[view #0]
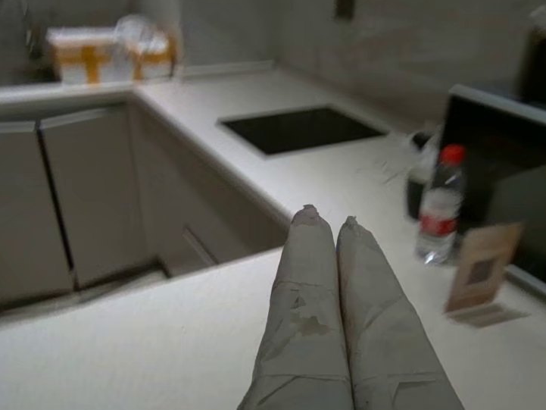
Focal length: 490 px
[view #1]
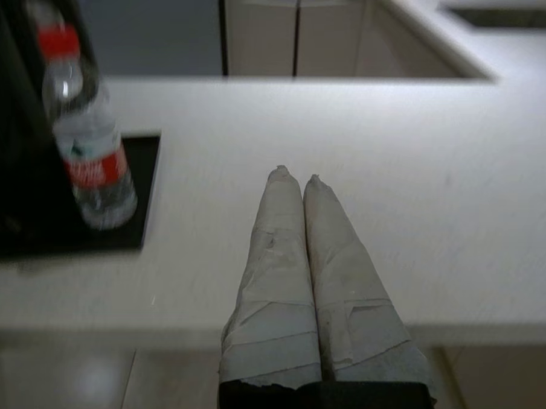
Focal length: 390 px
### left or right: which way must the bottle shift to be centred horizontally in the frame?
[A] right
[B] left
[A]

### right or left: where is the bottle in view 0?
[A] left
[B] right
[B]

